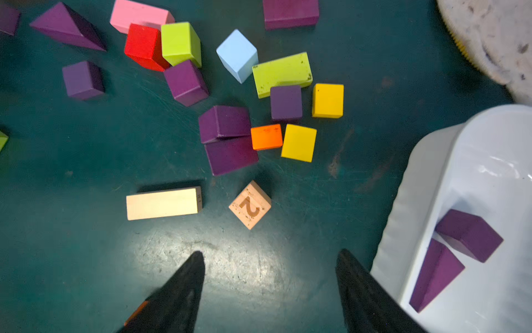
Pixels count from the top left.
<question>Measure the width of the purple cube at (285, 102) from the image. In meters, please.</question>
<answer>0.030 m.</answer>
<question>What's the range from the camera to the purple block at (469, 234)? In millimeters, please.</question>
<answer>172 mm.</answer>
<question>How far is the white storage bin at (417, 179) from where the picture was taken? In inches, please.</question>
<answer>6.8 in.</answer>
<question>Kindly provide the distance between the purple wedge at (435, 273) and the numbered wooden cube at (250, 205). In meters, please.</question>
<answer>0.179 m.</answer>
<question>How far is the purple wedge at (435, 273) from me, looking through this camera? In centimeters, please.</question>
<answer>17.0 cm.</answer>
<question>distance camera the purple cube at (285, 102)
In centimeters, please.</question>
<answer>18.2 cm.</answer>
